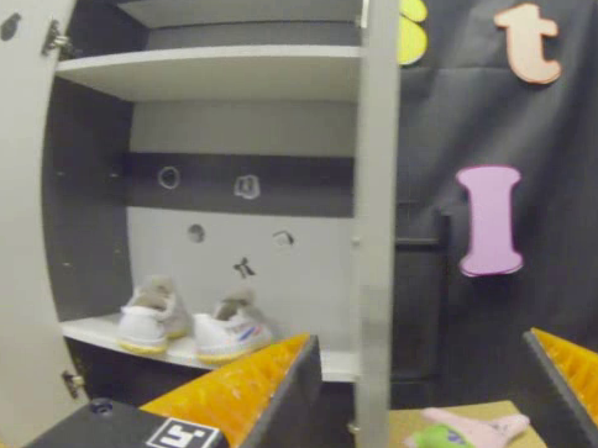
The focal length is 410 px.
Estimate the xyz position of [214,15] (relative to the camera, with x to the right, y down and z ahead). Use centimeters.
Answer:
(-19.3, -43.9, 65.6)

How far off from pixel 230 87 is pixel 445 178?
0.61 metres

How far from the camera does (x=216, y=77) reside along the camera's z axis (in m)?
0.56

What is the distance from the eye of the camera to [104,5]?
1.827ft

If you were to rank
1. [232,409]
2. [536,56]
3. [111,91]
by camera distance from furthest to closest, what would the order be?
[536,56] > [111,91] > [232,409]

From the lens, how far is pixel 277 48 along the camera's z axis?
1.457 feet

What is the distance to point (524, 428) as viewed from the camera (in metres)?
0.66

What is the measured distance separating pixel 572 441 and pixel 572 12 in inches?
51.38

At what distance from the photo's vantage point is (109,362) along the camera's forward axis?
2.206ft

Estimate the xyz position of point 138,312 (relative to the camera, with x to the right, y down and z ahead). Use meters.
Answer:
(-0.229, 0.140, 0.506)

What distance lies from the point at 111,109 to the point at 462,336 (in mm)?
1047

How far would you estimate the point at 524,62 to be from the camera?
0.87 meters

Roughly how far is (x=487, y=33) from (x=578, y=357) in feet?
3.62

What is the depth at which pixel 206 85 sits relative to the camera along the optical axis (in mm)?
617

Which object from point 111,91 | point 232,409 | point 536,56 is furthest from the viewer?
point 536,56

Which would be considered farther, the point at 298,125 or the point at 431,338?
the point at 431,338

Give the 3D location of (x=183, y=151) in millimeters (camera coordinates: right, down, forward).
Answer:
(-234, -153, 747)

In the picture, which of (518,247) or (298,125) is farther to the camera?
(518,247)

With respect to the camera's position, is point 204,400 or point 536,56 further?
point 536,56

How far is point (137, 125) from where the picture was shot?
76.2cm

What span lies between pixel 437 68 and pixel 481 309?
757mm

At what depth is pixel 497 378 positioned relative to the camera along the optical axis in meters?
0.96

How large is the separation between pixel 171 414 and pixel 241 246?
64.6cm
